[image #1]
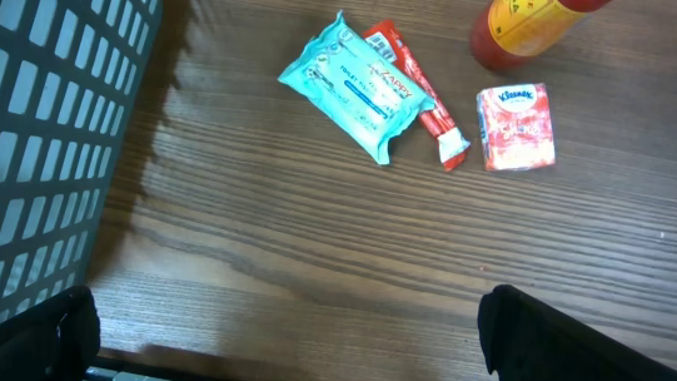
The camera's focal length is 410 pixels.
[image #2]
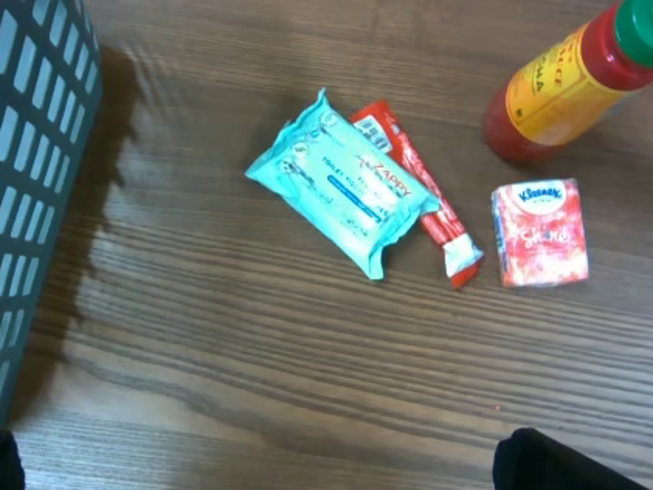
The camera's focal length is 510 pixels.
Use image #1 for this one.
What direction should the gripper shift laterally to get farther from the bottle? left
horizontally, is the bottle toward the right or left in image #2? right
